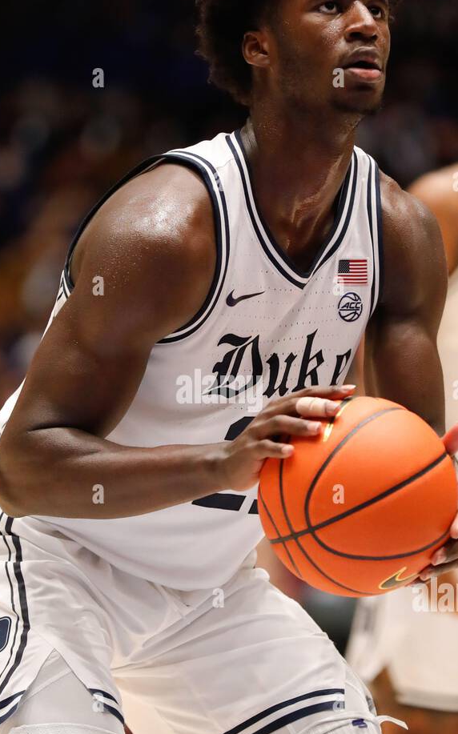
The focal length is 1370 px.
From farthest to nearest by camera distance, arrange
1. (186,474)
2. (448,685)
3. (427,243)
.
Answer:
(448,685)
(427,243)
(186,474)

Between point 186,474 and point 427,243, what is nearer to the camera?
point 186,474

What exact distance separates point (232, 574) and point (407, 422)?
61cm

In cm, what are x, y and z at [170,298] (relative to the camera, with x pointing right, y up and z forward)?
(-11, 13, 267)

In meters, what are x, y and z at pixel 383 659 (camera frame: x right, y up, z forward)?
(0.46, -0.87, 4.05)

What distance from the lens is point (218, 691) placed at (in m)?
2.86

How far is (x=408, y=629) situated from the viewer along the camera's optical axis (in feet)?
13.3

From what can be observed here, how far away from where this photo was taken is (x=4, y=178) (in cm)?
725

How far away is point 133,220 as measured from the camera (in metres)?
2.68

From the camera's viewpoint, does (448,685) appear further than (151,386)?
Yes

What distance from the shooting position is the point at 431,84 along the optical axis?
706 centimetres

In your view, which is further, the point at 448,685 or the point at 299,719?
the point at 448,685

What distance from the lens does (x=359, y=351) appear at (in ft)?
10.5

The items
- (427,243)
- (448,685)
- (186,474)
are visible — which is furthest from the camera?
(448,685)

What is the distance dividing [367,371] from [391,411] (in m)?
0.78

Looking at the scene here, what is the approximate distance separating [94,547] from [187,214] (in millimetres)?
728

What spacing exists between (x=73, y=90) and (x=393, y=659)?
439 centimetres

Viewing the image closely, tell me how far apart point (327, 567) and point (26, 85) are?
17.8 feet

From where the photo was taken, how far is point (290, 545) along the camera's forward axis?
263cm

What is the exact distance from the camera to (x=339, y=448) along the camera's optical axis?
253 cm

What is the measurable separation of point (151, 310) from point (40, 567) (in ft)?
1.98

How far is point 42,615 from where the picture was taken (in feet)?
8.96

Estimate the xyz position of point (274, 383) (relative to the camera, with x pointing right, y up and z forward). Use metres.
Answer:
(0.10, -0.03, 2.95)
